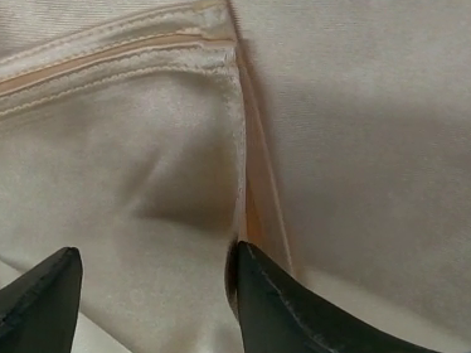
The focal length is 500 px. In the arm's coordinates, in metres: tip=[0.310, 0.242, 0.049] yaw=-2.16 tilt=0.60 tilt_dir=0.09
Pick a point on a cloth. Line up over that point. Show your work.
Cloth: at (69, 56)
Spot straight below the gripper: (179, 231)
Gap right in the picture ≈ -0.032 m
Gap up in the picture ≈ 0.055 m
Picture right, in the arm's axes = (cos(yaw), sin(yaw)) = (cos(-2.16), sin(-2.16)) = (-0.556, -0.831)
Picture up, in the arm's axes = (-sin(yaw), cos(yaw)) = (0.831, -0.556)
Move = gap right × picture right + gap up × picture up = -0.032 × (-0.556, -0.831) + 0.055 × (0.831, -0.556) = (0.063, -0.004) m
Target = tip + move = (0.310, 0.242) + (0.063, -0.004) = (0.373, 0.238) m
Distance to move = √(0.063² + (-0.004)²) = 0.063 m
Lined up before moving (within 0.02 m)? 0.063 ≥ 0.02, so no
